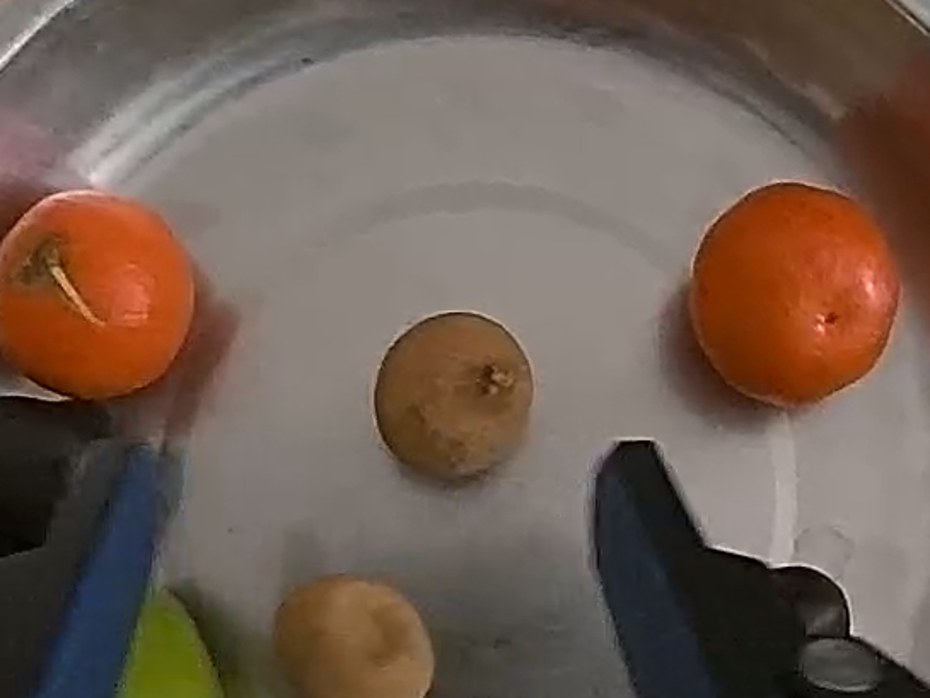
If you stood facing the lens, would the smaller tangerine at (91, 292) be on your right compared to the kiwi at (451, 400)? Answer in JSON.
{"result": "yes"}
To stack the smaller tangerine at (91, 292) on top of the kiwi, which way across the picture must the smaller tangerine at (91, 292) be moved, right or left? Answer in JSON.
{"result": "right"}
